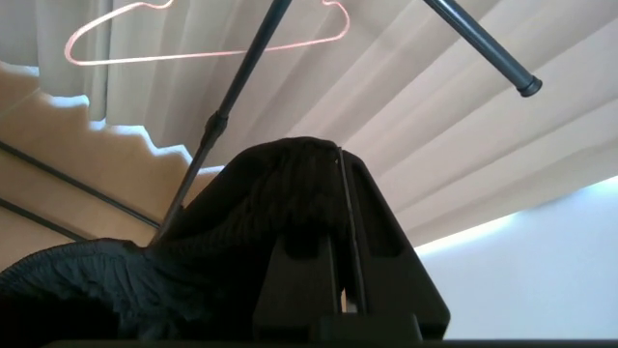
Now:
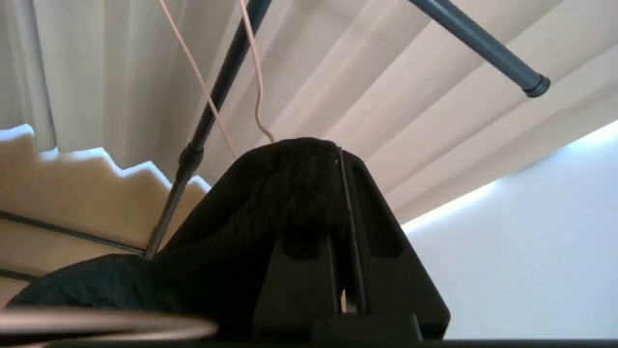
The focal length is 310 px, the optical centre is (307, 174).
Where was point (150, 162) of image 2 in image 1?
[182, 146]
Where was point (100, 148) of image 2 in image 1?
[141, 126]
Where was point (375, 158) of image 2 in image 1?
[389, 174]
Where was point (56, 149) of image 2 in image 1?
[104, 120]
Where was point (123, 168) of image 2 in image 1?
[157, 147]
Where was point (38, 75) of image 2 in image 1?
[103, 53]
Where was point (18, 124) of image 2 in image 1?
[78, 94]
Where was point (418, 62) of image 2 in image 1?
[441, 81]
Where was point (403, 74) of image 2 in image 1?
[425, 92]
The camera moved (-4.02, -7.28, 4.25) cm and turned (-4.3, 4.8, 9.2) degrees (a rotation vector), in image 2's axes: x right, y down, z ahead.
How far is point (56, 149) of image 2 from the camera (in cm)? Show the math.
In image 1: (104, 120)
Lens distortion: too large to triangulate
Depth ≈ 115.9 cm
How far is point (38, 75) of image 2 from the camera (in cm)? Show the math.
In image 1: (103, 53)
Lens distortion: too large to triangulate
Depth ≈ 89.8 cm
